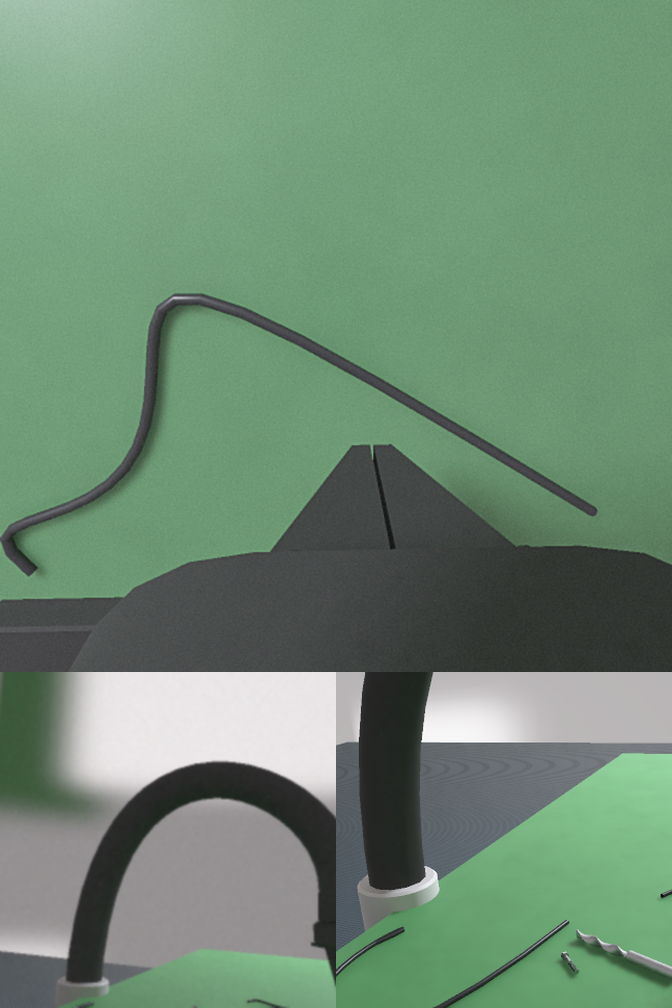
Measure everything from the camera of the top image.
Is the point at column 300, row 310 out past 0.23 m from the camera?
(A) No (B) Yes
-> A
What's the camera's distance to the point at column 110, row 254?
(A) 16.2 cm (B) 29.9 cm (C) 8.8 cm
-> A
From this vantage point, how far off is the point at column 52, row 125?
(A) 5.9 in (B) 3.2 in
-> A
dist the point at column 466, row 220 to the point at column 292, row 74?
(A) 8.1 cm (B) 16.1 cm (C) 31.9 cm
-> A
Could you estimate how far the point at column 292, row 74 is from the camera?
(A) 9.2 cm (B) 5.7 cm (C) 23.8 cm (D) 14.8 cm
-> D
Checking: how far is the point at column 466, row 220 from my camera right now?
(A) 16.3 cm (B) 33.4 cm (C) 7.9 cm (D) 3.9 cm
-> A
